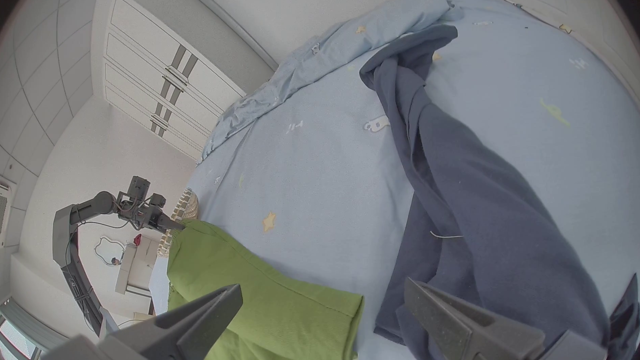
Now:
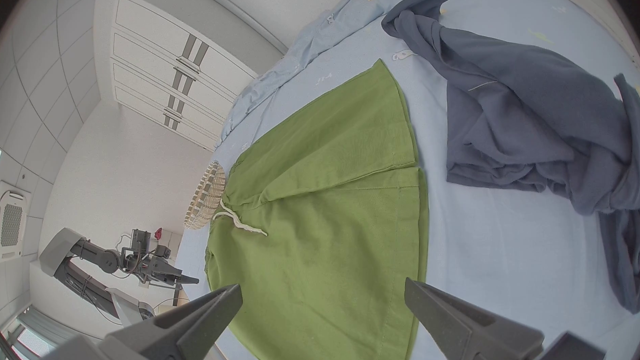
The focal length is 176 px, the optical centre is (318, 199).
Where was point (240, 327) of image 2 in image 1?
out of view
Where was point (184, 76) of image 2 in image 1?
[172, 85]
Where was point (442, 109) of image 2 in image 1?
[398, 229]
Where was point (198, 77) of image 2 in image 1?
[186, 89]
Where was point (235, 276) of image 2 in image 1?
hidden
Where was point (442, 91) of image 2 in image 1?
[406, 197]
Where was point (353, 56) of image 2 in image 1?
[327, 105]
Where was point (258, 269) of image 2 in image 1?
hidden
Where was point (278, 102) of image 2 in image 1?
[252, 137]
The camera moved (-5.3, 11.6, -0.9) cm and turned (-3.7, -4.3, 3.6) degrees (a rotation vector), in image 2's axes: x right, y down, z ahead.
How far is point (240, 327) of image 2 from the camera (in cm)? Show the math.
In image 1: out of view, so can't triangulate
Estimated depth ≈ 21.3 cm
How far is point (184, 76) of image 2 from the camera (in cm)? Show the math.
In image 1: (172, 85)
Lens distortion: too large to triangulate
Estimated depth ≈ 110.8 cm
